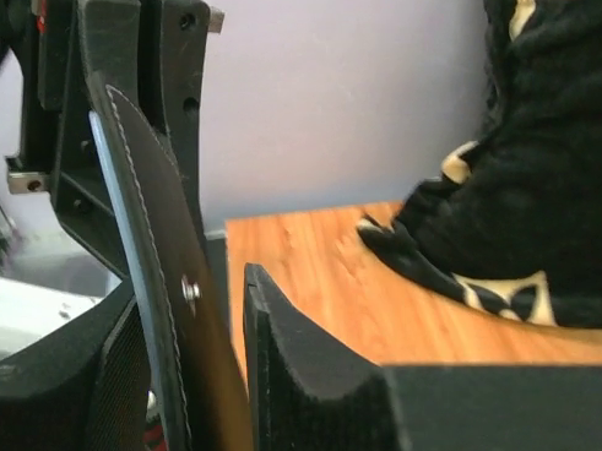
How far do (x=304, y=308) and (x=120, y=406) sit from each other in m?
0.592

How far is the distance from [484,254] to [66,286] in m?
0.537

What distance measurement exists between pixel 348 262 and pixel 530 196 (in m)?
0.234

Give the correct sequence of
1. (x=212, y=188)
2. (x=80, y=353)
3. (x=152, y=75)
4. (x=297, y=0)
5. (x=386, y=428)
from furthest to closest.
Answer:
1. (x=212, y=188)
2. (x=297, y=0)
3. (x=152, y=75)
4. (x=80, y=353)
5. (x=386, y=428)

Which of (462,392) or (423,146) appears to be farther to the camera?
(423,146)

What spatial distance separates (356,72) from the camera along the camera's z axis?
68.1 centimetres

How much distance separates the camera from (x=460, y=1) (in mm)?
637

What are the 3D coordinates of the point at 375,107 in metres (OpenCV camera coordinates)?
(0.097, -0.159, 0.721)

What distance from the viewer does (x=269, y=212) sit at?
0.821m

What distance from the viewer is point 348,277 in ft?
2.315

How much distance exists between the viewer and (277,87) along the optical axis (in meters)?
0.678

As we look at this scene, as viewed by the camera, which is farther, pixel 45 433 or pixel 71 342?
pixel 71 342

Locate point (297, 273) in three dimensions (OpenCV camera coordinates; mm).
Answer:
(-7, 64, 711)

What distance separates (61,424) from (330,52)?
2.127ft

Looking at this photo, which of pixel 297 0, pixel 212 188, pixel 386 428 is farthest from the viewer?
pixel 212 188

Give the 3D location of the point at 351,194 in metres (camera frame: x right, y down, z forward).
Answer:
(0.073, -0.048, 0.821)

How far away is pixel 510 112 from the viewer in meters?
0.589

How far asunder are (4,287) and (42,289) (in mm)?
32

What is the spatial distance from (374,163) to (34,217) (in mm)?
513

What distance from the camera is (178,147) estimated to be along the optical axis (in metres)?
0.202

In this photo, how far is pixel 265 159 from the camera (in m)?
0.754

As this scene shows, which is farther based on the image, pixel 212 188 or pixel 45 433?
pixel 212 188

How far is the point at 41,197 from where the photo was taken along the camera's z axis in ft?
2.390
